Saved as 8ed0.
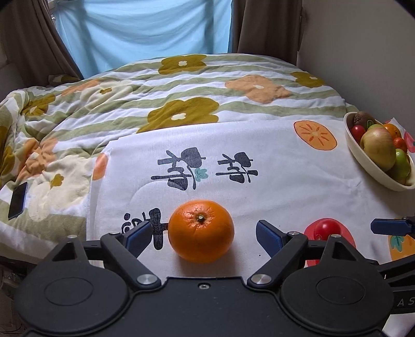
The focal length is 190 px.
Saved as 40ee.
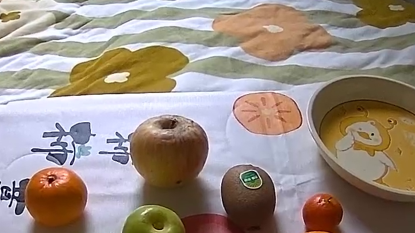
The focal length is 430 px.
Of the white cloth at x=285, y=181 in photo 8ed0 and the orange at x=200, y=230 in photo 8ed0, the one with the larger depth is the white cloth.
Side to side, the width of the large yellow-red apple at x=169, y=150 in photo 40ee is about 7.2 cm.
